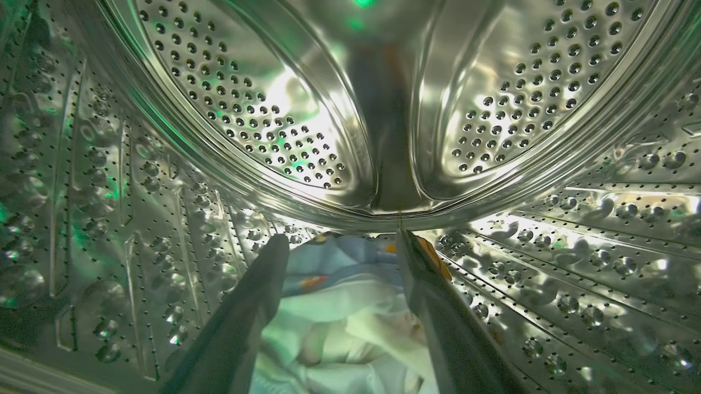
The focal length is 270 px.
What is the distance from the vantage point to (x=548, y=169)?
0.26m

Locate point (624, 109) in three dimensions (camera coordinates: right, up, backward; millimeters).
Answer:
(231, 68, -214)

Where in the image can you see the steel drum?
[548, 262]

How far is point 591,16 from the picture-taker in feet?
0.65

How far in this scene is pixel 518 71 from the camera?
21.8cm

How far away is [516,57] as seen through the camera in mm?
218

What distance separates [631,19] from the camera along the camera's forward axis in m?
0.19

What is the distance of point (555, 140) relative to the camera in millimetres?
255

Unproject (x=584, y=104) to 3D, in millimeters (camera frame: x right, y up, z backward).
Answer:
(210, 76, -231)

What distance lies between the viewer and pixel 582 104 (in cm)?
23.2

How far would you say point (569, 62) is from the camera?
8.54 inches
